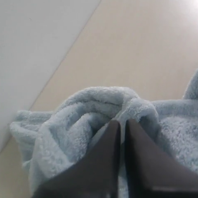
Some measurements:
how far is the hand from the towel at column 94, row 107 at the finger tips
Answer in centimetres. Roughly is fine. 8 centimetres
